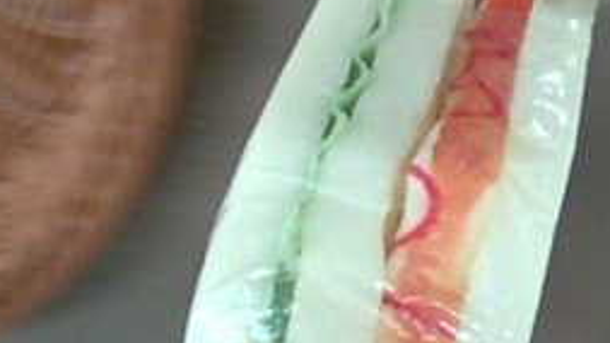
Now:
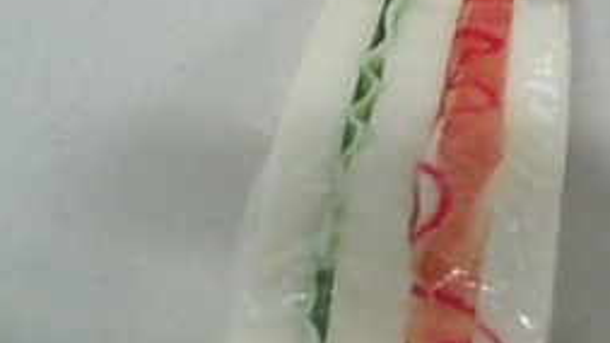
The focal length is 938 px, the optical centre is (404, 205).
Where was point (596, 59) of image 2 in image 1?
out of view
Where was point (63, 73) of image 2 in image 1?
out of view
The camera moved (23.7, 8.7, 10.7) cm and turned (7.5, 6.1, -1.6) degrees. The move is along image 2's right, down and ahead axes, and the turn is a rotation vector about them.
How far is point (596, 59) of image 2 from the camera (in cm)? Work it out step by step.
Match in image 1: out of view, so can't triangulate
Depth ≈ 19.9 cm
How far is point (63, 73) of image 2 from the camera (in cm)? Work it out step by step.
Match in image 1: out of view, so can't triangulate
Depth ≈ 20.2 cm
